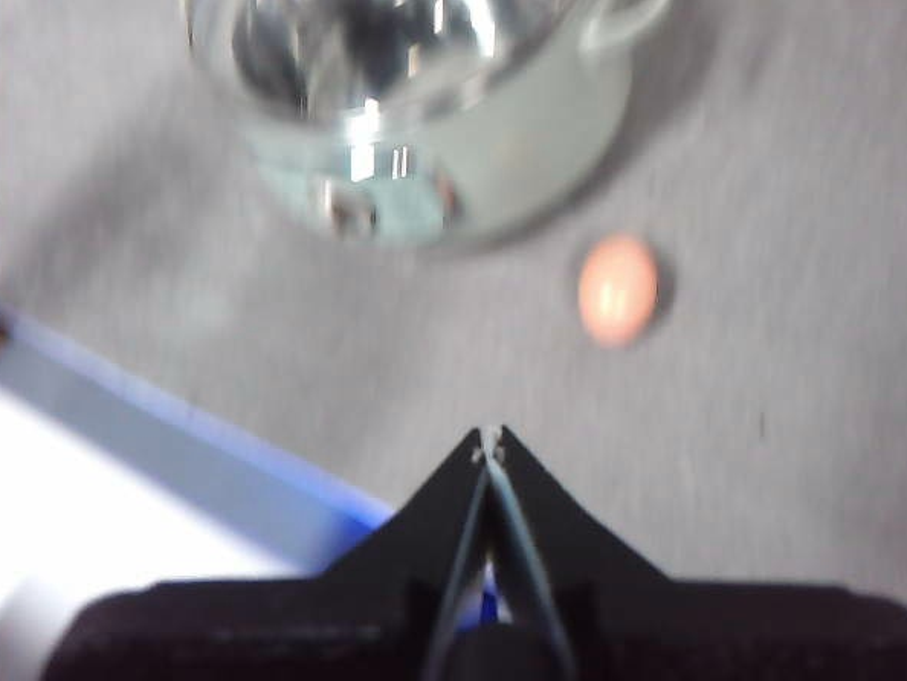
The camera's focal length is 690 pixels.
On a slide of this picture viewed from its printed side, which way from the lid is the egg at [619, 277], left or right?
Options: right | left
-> right
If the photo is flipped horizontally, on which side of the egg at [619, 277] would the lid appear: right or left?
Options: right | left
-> right
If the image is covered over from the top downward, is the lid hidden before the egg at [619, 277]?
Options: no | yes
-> yes
